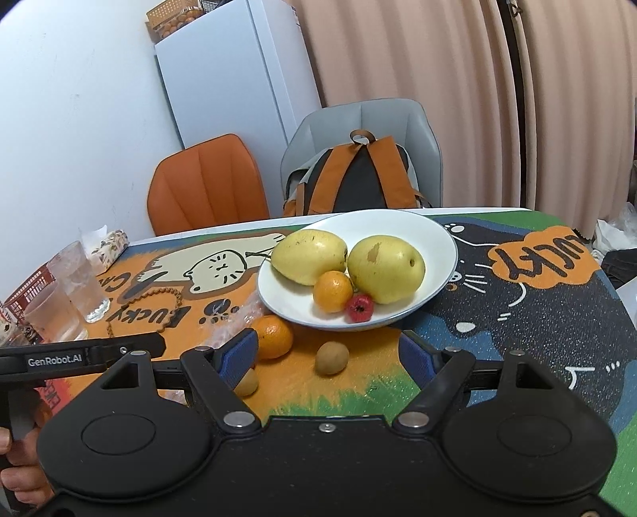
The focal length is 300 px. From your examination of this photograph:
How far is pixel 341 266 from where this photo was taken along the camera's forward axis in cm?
30.0

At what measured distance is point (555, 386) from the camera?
0.060 m

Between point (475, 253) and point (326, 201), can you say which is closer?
point (475, 253)

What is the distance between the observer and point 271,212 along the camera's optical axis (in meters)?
1.141

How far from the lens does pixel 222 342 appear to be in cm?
26.0

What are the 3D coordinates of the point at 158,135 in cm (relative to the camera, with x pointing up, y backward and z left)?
(53.0, -101.8, 70.8)

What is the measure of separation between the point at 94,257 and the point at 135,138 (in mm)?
635

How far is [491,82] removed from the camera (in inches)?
40.52

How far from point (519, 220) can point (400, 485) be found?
42.2cm

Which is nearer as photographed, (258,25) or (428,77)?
(258,25)

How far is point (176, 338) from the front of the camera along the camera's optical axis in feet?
1.011

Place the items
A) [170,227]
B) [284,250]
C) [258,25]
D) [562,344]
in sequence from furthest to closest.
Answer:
[170,227] > [258,25] > [284,250] > [562,344]

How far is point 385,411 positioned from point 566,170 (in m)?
1.643

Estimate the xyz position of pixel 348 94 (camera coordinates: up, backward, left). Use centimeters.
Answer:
(82.5, -129.9, -10.3)

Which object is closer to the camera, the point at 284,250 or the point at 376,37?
the point at 284,250

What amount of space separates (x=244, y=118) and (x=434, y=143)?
0.729 m

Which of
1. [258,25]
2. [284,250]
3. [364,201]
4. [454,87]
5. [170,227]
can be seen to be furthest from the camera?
[454,87]

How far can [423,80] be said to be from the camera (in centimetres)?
115.0

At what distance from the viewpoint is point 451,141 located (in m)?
1.282

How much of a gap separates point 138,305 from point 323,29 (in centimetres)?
142.2

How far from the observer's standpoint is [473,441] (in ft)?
0.150

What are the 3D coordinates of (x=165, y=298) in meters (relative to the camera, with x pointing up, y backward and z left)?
(-0.054, -0.390, 0.239)

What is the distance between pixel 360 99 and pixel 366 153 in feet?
2.595
